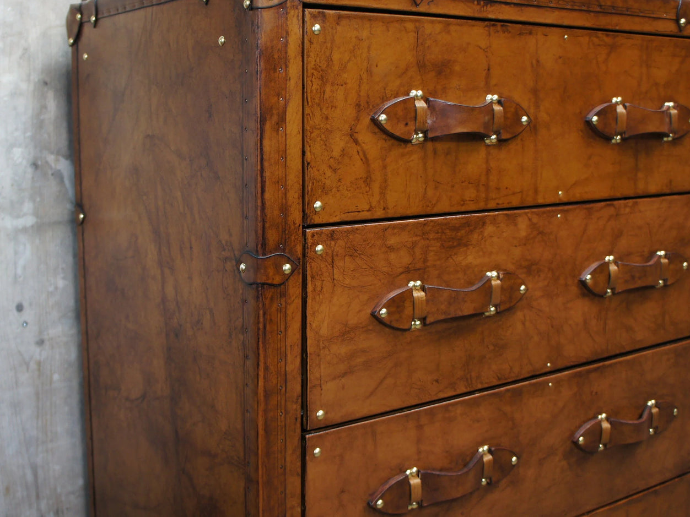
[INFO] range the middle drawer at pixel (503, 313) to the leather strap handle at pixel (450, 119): 26.8 centimeters
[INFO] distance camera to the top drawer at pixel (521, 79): 142.0 centimeters
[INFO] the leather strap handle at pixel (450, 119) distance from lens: 134.7 centimeters
